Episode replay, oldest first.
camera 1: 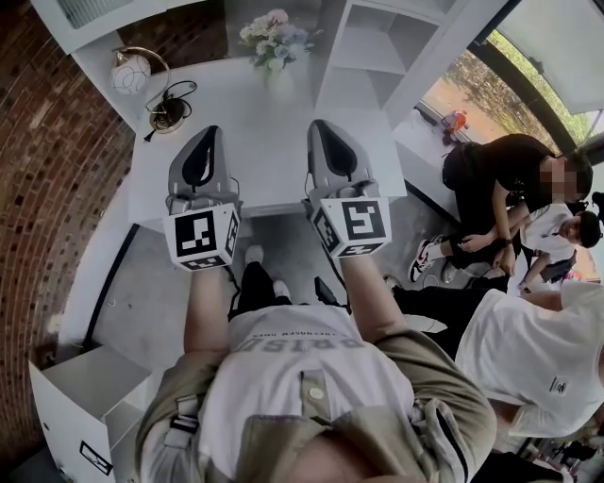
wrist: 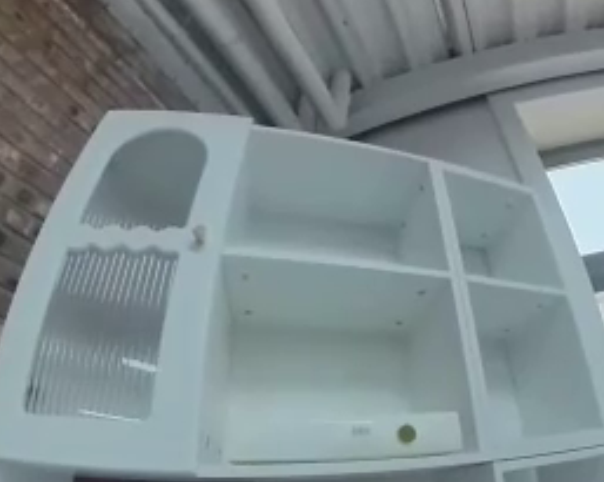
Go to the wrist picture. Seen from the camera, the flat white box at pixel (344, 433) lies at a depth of 15.4 inches.
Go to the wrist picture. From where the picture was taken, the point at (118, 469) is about 13.5 inches away.
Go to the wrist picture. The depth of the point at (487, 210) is 32.0 inches.
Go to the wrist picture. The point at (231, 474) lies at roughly 14.3 inches from the camera.
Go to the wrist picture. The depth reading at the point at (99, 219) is 22.2 inches.
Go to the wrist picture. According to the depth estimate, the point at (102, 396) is 15.7 inches from the camera.
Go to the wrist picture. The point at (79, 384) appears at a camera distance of 15.9 inches.
